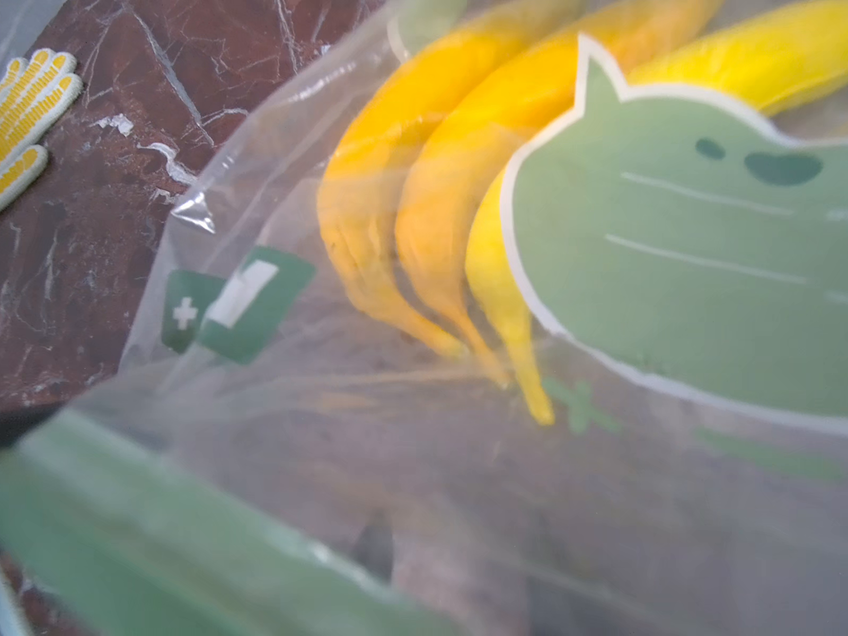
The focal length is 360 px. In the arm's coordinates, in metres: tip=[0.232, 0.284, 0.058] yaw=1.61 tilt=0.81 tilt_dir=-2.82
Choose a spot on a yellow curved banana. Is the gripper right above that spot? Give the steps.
Yellow curved banana: pixel (793, 54)
Spot straight below the gripper: (493, 498)
Error right in the image ≈ 0.107 m
Error up in the image ≈ 0.130 m
Image right, in the arm's axes = (cos(yaw), sin(yaw)) = (cos(1.61), sin(1.61)) = (-0.039, 0.999)
Image up, in the arm's axes = (-sin(yaw), cos(yaw)) = (-0.999, -0.039)
Move = error right × image right + error up × image up = 0.107 × (-0.039, 0.999) + 0.130 × (-0.999, -0.039) = (-0.134, 0.102) m
Target = tip + move = (0.232, 0.284) + (-0.134, 0.102) = (0.098, 0.386) m
Length of the move = √((-0.134)² + 0.102²) = 0.168 m
Lined up (within 0.02 m)? 0.168 ≥ 0.02, so no
